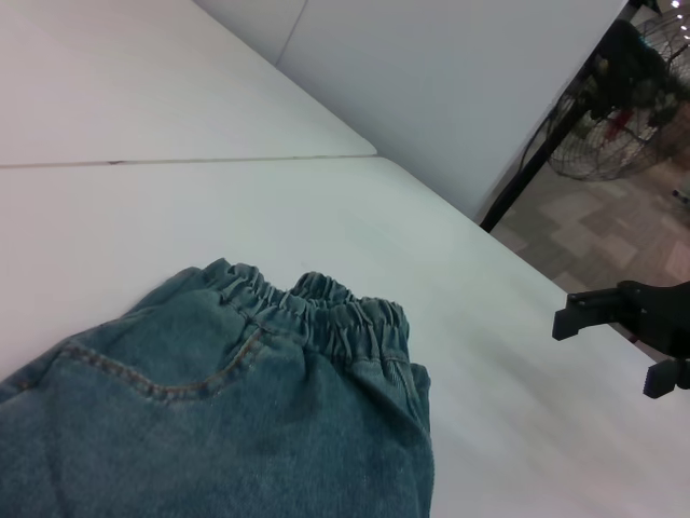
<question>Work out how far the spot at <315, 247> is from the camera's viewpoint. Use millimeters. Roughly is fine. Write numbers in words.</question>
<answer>five hundred sixty-four millimetres</answer>
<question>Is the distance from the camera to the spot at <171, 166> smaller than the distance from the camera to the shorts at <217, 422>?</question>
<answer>no</answer>
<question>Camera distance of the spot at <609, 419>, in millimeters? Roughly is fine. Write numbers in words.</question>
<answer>five hundred eighty-four millimetres</answer>
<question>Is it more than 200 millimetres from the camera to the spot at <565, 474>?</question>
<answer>yes</answer>
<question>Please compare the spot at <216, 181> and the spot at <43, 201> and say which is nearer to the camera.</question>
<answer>the spot at <43, 201></answer>
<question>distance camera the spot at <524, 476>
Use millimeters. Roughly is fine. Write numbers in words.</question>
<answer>four hundred forty-five millimetres</answer>
